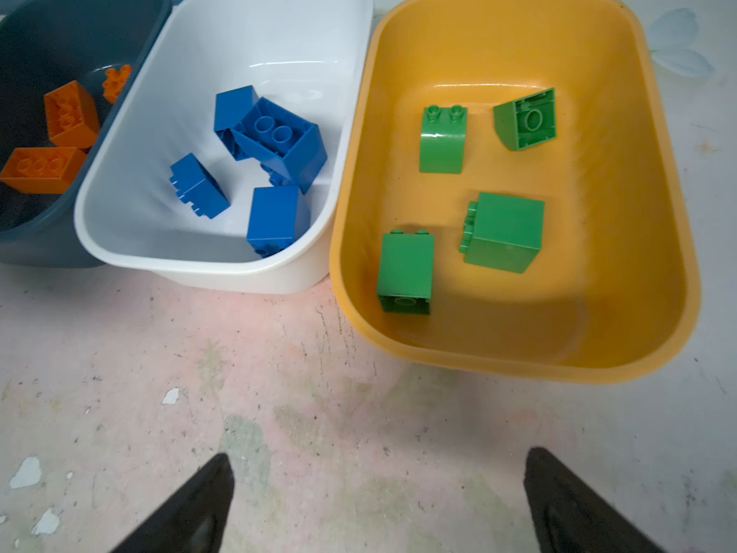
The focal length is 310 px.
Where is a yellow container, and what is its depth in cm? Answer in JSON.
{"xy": [588, 320], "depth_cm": 19.4}
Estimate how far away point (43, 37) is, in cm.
29.7
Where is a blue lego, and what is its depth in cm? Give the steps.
Pixel: (199, 190)
Edges: (181, 200), (213, 177)
Apparent span = √((213 − 181)² + (200 − 177)²) = 39 px
Physical span ≈ 2.8 cm
Distance from the camera = focal length × physical span / apparent span = 310 × 2.8 / 39 = 22.3 cm
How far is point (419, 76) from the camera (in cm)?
26.2
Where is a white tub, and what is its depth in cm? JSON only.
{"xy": [289, 46], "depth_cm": 29.0}
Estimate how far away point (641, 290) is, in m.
0.162
